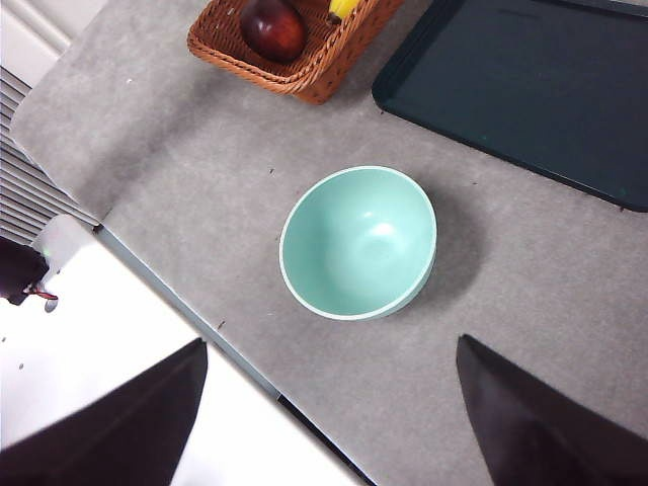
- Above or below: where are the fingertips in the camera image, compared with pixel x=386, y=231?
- Below
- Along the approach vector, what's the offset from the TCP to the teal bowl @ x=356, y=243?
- Approximately 0.245 m
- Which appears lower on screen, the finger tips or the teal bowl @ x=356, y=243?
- The finger tips
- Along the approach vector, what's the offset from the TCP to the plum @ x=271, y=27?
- Approximately 0.401 m
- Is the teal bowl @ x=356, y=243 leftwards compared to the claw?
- Nope
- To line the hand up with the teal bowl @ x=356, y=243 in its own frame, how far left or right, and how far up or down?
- Right by 0.020 m and down by 0.065 m
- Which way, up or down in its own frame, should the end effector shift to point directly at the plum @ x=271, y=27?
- Up
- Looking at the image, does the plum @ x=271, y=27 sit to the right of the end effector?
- Nope
